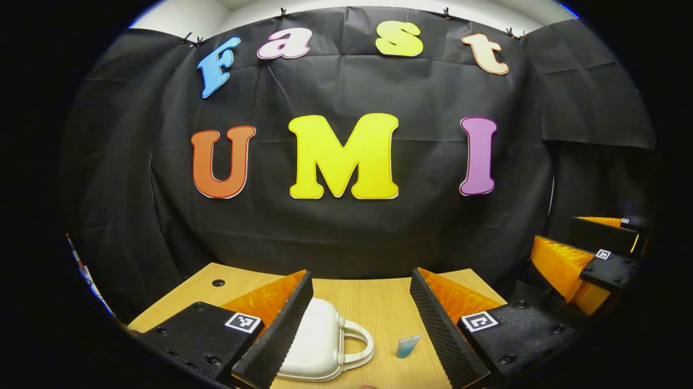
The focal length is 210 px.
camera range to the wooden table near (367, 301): 518 mm.
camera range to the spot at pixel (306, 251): 622 mm.
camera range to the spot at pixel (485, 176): 530 mm.
